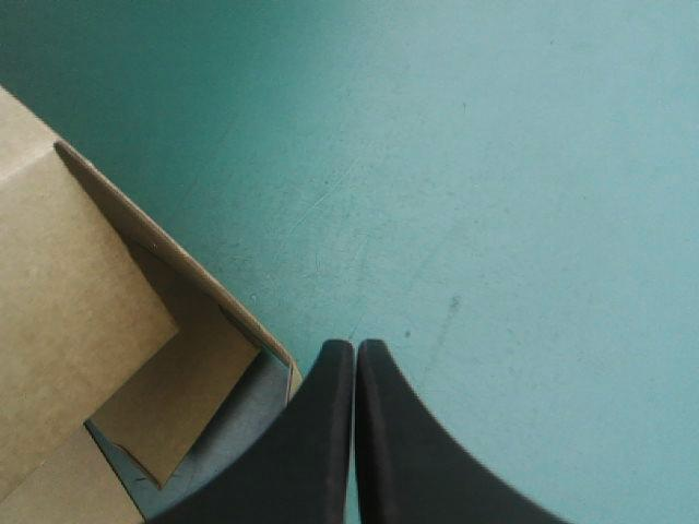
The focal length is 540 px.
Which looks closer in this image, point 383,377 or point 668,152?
point 383,377

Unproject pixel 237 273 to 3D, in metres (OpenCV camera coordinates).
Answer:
(-0.073, 0.024, 0.352)

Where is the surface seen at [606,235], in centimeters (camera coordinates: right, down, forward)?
(17.5, -0.1, 36.9)

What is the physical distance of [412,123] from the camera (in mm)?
384

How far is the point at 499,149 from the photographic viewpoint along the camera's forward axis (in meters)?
0.38

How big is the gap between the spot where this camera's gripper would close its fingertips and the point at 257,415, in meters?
0.23

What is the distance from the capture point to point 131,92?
1.245 ft

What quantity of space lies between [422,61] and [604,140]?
142 millimetres

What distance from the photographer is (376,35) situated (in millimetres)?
401

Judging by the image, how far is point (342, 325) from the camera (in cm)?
34.7

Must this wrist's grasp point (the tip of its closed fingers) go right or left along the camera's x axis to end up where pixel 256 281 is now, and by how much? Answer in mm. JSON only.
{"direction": "left", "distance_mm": 62}

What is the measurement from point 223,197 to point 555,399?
251 mm

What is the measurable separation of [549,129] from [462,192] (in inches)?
3.18

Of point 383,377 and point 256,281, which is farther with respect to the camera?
point 256,281

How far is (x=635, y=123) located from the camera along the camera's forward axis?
0.39 m

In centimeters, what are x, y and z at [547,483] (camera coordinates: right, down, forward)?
(12.0, 14.9, 33.0)

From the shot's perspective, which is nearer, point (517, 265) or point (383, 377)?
point (383, 377)

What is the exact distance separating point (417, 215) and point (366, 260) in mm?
47

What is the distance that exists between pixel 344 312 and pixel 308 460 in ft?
0.91

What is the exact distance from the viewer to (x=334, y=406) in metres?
0.09

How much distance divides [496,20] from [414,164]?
133mm

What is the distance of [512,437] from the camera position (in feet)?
1.10

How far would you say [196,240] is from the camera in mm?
356

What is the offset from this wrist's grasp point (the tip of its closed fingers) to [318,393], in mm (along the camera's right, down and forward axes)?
(-7, -5, -29)

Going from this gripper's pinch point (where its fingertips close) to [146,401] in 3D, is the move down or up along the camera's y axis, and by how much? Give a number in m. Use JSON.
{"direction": "down", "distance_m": 0.067}
